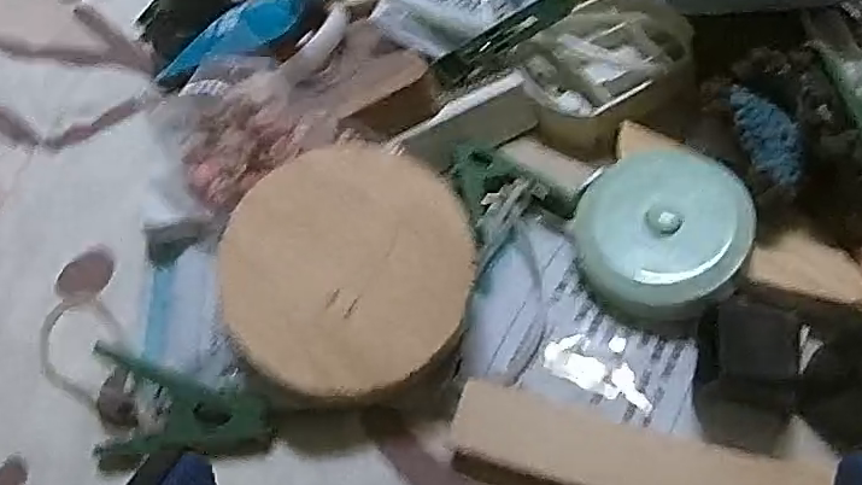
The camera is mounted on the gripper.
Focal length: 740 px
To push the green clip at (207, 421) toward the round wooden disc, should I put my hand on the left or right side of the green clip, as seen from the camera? left
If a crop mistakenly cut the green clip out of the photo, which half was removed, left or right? left
